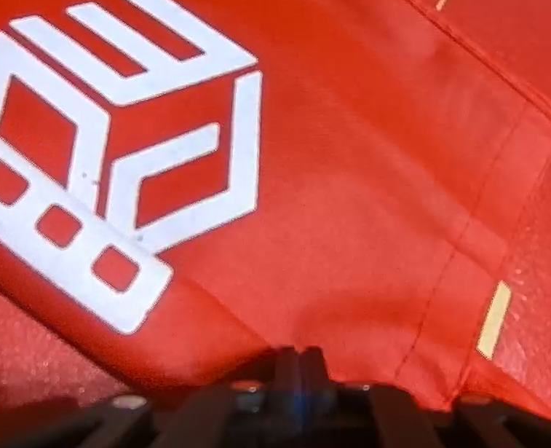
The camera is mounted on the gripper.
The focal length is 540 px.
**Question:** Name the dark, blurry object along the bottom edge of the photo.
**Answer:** Robot gripper

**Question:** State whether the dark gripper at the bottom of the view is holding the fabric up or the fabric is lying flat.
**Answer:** Lying mostly flat

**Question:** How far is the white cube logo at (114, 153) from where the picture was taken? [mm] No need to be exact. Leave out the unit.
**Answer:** 138

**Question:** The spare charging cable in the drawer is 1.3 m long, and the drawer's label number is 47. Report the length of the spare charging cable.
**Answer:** The spare charging cable is 1.3 m long.

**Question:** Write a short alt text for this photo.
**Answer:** A red fabric item with a white geometric logo lies on a reddish surface, with a dark gripper at the bottom edge.

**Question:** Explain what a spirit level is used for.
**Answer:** A spirit level is used to check whether a surface is perfectly horizontal or vertical.

